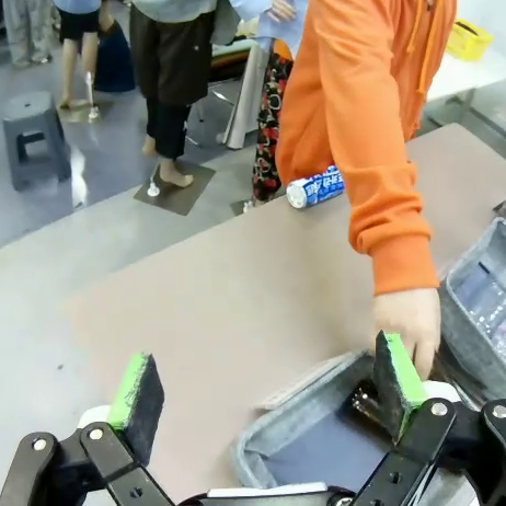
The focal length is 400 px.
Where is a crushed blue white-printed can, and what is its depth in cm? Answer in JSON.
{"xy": [306, 193], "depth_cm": 69.8}
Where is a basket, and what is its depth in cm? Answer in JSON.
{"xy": [469, 41], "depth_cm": 176.2}
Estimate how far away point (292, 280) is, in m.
0.626
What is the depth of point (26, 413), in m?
1.164
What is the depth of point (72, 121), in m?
2.307
